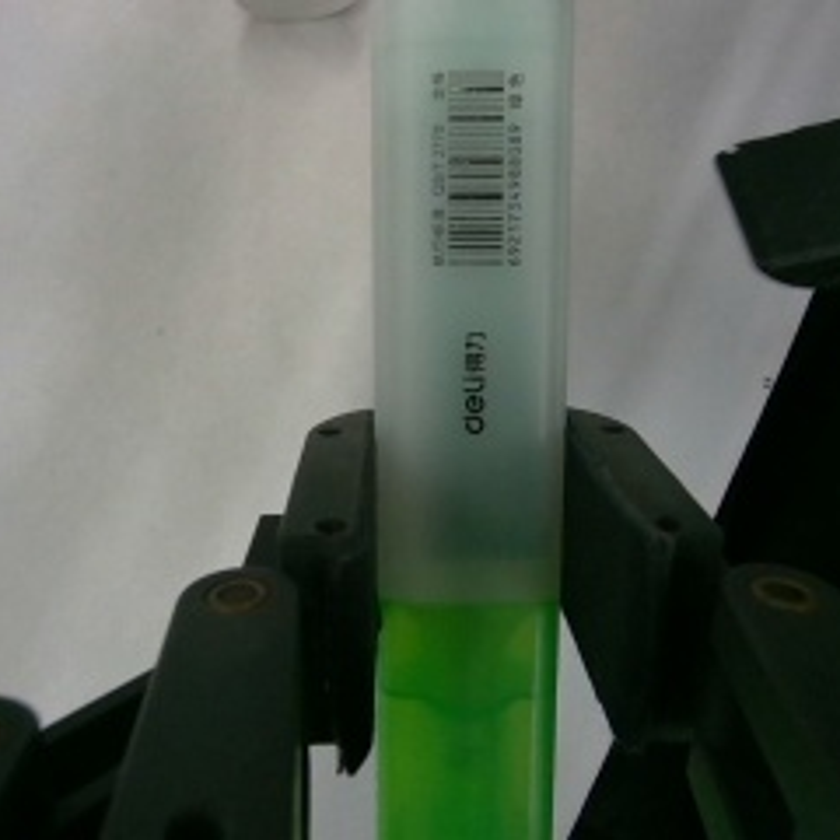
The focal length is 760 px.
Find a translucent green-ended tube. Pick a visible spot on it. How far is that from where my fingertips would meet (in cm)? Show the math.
Where the fingertips would meet: at (471, 463), depth ≈ 11.2 cm
Translucent green-ended tube: at (470, 113), depth ≈ 7.7 cm
Ahead = object depth − fingertip depth = 7.7 − 11.2 = -3.5 cm
Right of the fingertips ≈ -0.3 cm
Down from the fingertips ≈ -3.8 cm
Distance = √(ahead² + right² + down²) = √((-3.5)² + (-0.3)² + (-3.8)²) = 5.2 cm
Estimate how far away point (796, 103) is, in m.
0.187
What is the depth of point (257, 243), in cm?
16.5
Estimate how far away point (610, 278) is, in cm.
18.1
